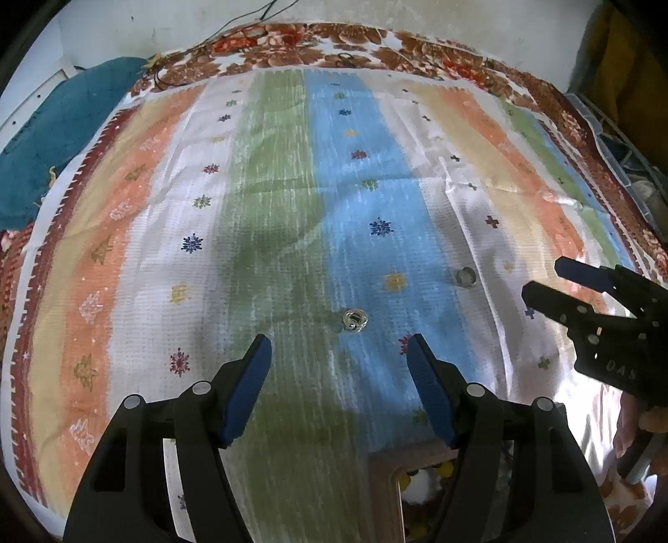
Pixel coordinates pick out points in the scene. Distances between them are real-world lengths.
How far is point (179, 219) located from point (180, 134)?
18.9cm

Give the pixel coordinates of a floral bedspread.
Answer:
(292, 45)

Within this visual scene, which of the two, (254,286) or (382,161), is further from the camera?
(382,161)

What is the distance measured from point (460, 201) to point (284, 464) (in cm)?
31.5

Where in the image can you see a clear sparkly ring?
(354,320)

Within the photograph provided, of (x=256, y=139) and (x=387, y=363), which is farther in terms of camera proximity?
(x=256, y=139)

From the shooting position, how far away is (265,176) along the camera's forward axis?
10.65 inches

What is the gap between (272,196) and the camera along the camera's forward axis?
0.848 feet

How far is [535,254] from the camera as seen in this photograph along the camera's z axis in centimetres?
25.4

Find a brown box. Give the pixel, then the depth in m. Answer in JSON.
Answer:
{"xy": [400, 472], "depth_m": 0.105}

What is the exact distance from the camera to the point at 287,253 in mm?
228

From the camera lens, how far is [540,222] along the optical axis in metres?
0.281

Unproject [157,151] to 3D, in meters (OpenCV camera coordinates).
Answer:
(-0.274, -0.188, 0.281)

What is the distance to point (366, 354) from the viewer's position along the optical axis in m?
0.191

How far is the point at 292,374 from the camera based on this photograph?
0.577 ft

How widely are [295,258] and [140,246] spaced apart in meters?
0.172

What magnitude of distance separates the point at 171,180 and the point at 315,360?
0.903ft

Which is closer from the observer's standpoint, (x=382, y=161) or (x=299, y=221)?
(x=299, y=221)

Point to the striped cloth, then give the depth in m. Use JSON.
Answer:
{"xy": [267, 176], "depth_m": 0.271}

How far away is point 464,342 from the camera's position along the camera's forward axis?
0.201 m

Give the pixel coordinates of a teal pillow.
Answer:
(62, 138)

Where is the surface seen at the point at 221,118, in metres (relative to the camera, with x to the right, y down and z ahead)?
(-0.185, -0.247, 0.318)
